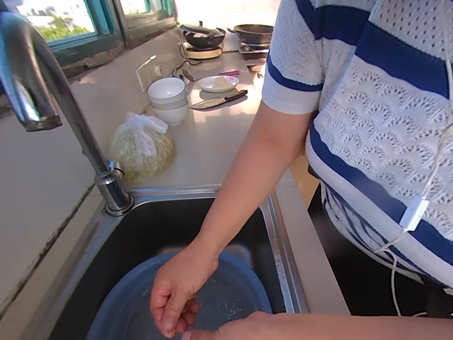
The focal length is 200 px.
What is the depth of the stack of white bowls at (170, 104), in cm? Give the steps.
Edge pixels: (170, 76), (169, 125)
True size ≈ 16.5 cm
Size in the image = √((170 − 169)² + (125 − 76)²) = 49 px
Depth = focal length × true size ÷ size in the image = 200 × 16.5 ÷ 49 = 67.3 cm
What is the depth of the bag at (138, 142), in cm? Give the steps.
Edge pixels: (135, 113), (135, 182)
True size ≈ 17.1 cm
Size in the image = 182 − 113 = 69 px
Depth = focal length × true size ÷ size in the image = 200 × 17.1 ÷ 69 = 49.6 cm
